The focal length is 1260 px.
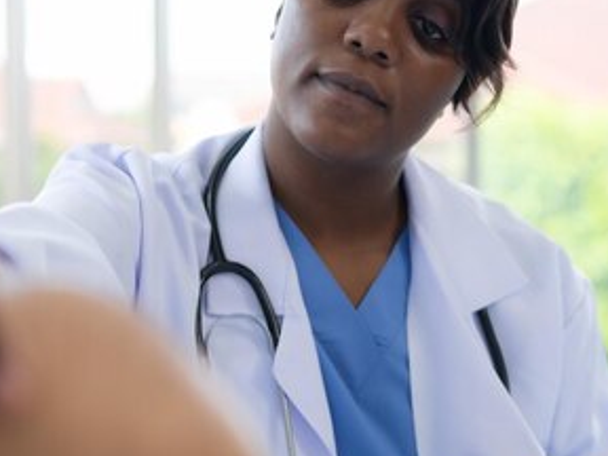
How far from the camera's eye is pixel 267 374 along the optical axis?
1014 mm

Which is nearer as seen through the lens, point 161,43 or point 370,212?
point 370,212

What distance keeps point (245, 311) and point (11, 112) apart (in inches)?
84.5

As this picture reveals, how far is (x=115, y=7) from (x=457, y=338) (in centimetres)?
206

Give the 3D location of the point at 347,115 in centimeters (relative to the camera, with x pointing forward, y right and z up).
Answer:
(108, 4, 10)

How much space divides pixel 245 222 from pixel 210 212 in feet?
0.11

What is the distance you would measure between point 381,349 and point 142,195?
24 centimetres

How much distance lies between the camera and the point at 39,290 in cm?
39

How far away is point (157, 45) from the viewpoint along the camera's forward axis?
9.61ft

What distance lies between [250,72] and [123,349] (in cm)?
258

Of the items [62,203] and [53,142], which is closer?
[62,203]

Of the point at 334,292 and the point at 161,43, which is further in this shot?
the point at 161,43

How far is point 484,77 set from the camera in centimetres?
119

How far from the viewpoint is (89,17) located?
2998mm

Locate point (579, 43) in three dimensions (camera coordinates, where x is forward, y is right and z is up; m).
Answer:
(2.78, 0.61, 0.41)

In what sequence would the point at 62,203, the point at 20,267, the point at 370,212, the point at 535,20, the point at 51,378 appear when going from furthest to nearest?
the point at 535,20
the point at 370,212
the point at 62,203
the point at 20,267
the point at 51,378

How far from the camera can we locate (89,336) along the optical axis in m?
0.37

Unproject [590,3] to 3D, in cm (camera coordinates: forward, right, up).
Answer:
(276, 63, 49)

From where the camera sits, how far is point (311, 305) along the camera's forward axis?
1087 mm

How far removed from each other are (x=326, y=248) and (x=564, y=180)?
5.85 feet

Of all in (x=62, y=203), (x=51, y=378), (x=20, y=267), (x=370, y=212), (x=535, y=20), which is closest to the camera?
(x=51, y=378)

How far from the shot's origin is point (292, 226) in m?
1.13

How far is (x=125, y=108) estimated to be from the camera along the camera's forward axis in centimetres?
299
